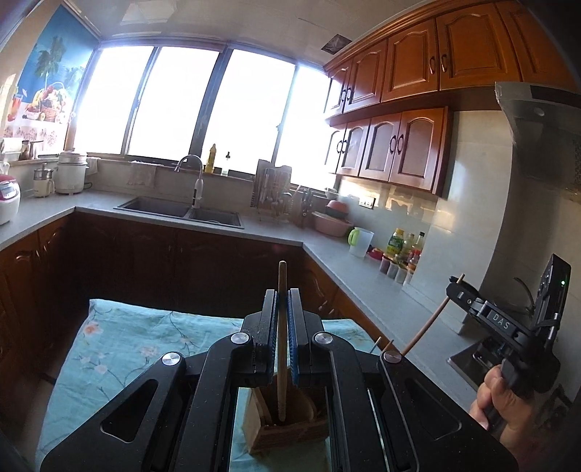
[request] Estimate the true distance between the spot at pixel (150, 234) and the spot at pixel (410, 129).
[reply] 57.2 in.
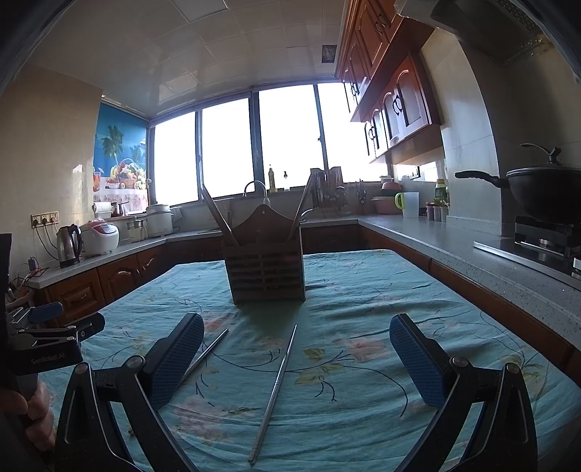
[request] Estimate the true distance between the spot at pixel (439, 275) and the spot at pixel (236, 171).
[reply] 82.5 in.
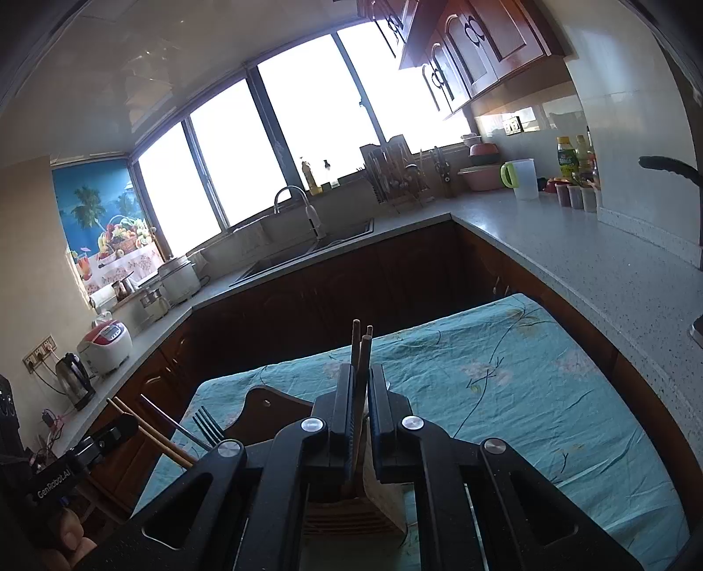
[request] Estimate the true distance between the spot at pixel (499, 374) and the spot at pixel (458, 304).
[reply] 36.3 in.
